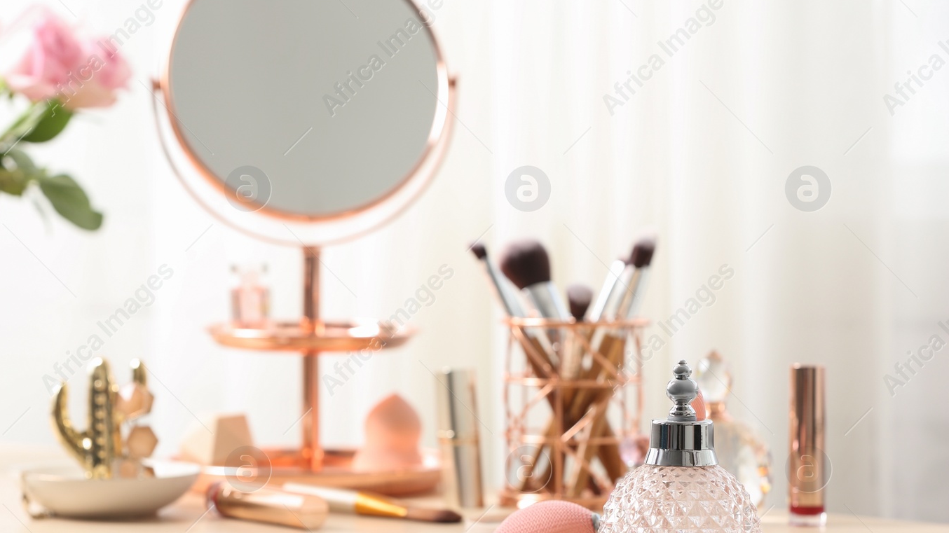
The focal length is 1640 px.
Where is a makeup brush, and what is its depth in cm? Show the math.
Location: (373, 505)
Edges: (283, 487), (460, 521)
Size in the image = sqrt((460 - 283)**2 + (521 - 487)**2) = 180 px
Actual size ~ 10.6 cm
Depth = focal length * actual size / size in the image = 1640 * 10.6 / 180 = 96.6 cm
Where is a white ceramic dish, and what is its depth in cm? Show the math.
Location: (105, 493)
Edges: (24, 497), (192, 484)
Size in the image = sqrt((192 - 24)**2 + (497 - 484)**2) = 169 px
Actual size ~ 9.7 cm
Depth = focal length * actual size / size in the image = 1640 * 9.7 / 169 = 94.1 cm
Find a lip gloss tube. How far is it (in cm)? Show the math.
Location: (807, 445)
Edges: (807, 365), (808, 525)
Size in the image = sqrt((808 - 807)**2 + (525 - 365)**2) = 160 px
Actual size ~ 9.3 cm
Depth = focal length * actual size / size in the image = 1640 * 9.3 / 160 = 95.3 cm
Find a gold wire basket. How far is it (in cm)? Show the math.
Location: (570, 409)
Edges: (554, 499), (584, 323)
Size in the image = sqrt((584 - 554)**2 + (499 - 323)**2) = 179 px
Actual size ~ 10.6 cm
Depth = focal length * actual size / size in the image = 1640 * 10.6 / 179 = 97.1 cm
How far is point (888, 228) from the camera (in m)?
1.10
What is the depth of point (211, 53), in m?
1.11
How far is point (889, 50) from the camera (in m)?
1.09
